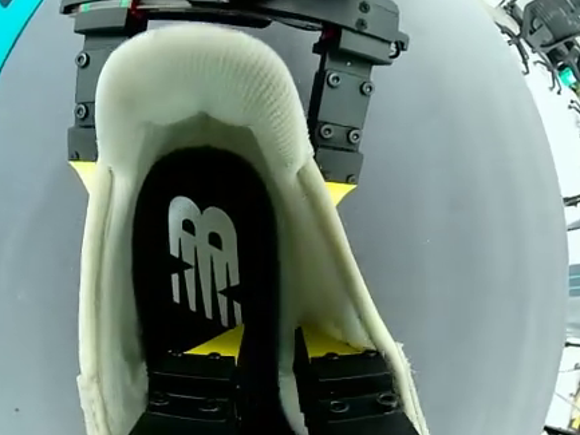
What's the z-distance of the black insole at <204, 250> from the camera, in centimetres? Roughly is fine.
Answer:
It's about 11 centimetres away.
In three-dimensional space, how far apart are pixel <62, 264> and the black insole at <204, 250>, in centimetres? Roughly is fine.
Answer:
Roughly 10 centimetres in a straight line.
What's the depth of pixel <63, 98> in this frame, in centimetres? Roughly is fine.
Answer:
14 centimetres.
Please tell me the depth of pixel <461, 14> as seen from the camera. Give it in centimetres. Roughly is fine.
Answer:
It's about 28 centimetres away.
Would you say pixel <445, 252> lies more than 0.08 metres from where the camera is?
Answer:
Yes.
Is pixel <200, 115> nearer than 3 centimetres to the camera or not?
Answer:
No.
